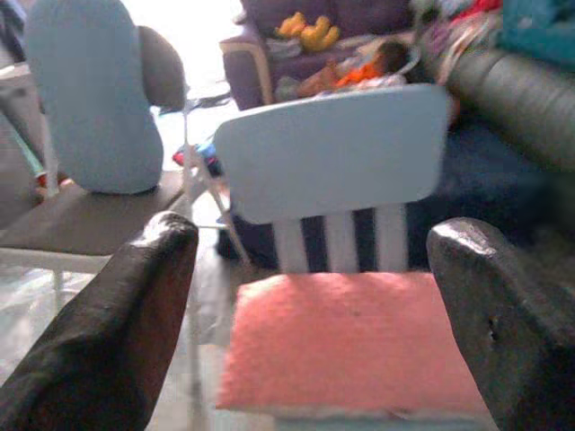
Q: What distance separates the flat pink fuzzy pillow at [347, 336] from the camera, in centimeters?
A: 52.9cm
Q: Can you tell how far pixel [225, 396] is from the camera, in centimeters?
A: 50.6cm
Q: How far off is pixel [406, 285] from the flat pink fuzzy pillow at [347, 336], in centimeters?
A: 13.7cm
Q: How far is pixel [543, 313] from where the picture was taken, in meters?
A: 0.060m
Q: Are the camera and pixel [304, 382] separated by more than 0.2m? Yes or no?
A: yes
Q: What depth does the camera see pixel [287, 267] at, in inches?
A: 26.0in
